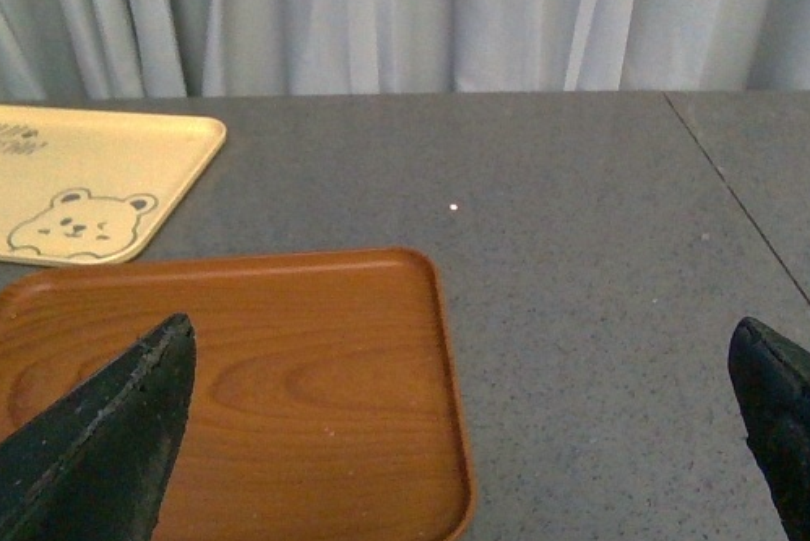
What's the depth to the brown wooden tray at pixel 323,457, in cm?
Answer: 34.4
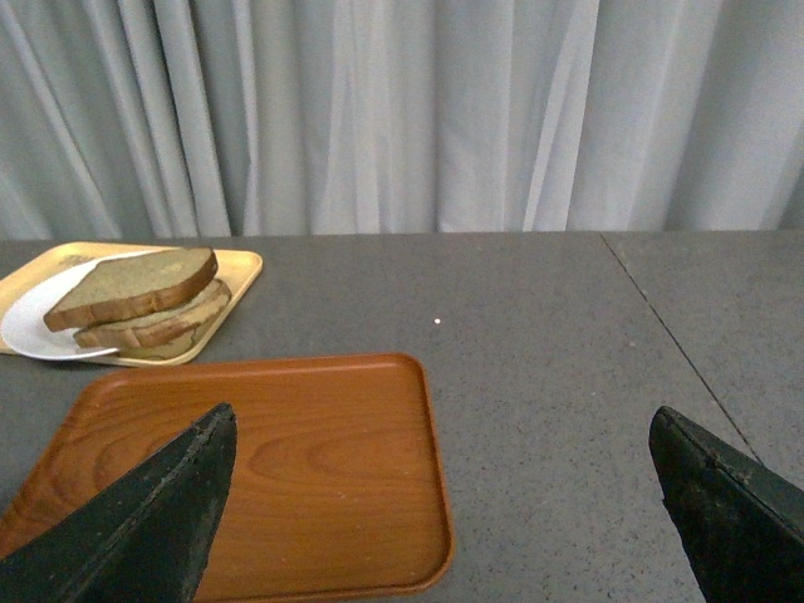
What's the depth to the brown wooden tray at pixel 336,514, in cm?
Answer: 34.5
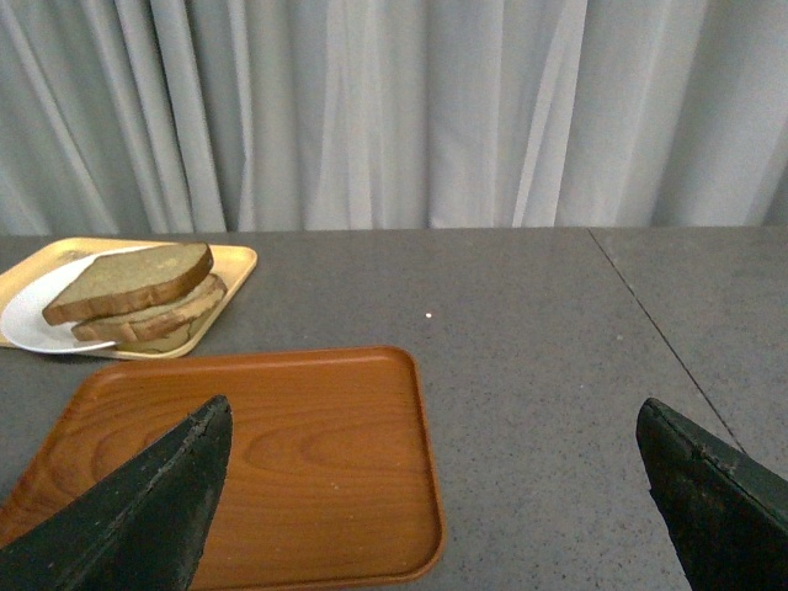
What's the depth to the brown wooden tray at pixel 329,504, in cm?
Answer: 34.4
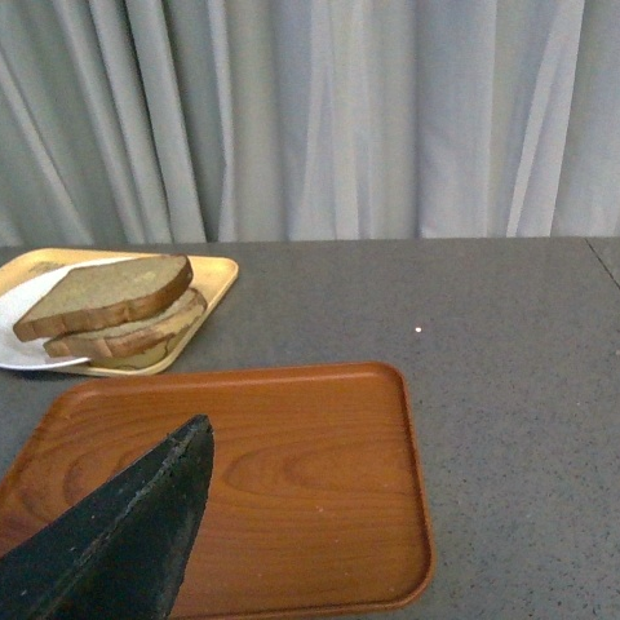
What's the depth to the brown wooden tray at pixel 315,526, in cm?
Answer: 34.5
